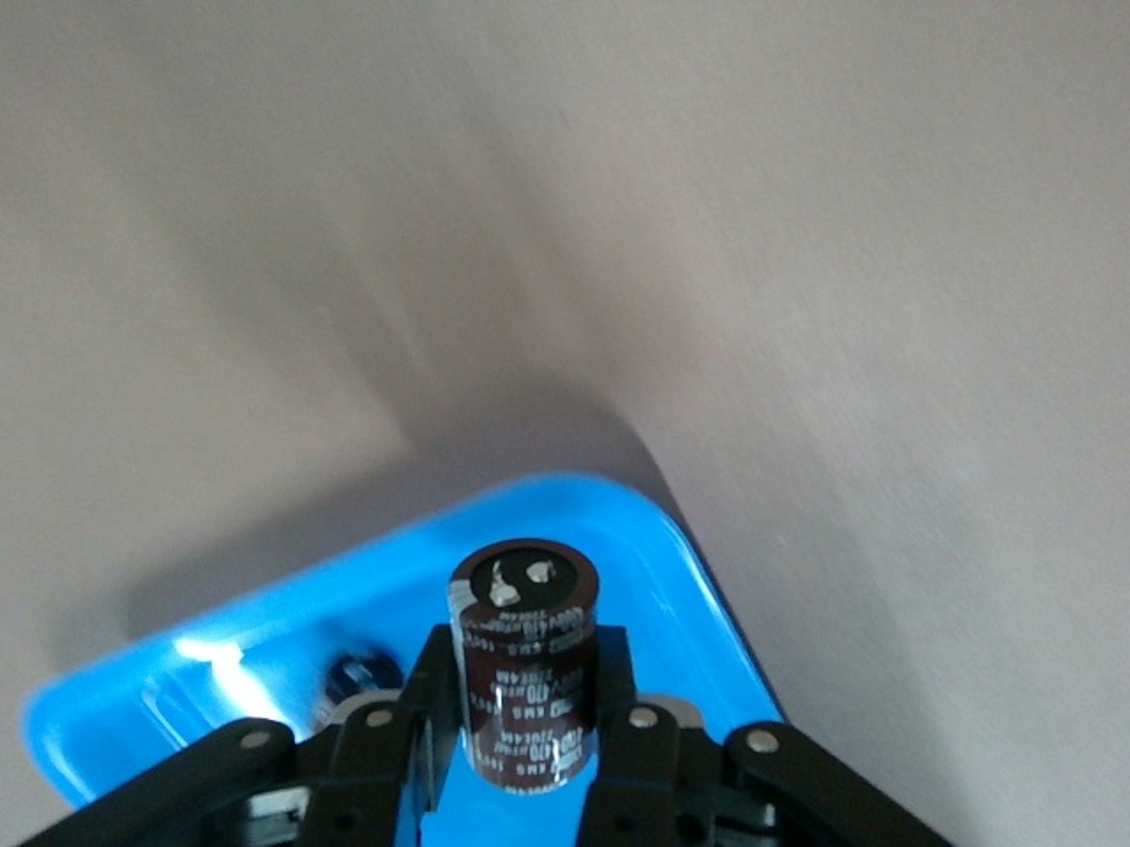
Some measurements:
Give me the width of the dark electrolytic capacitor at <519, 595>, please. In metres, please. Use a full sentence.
In reality, the dark electrolytic capacitor at <519, 595> is 0.026m wide.
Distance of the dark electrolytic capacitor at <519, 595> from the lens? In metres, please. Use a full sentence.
From the look of it, the dark electrolytic capacitor at <519, 595> is 0.131m from the camera.
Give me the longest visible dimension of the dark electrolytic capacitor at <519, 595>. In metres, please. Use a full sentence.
Measured end to end, the dark electrolytic capacitor at <519, 595> is approximately 0.052m.
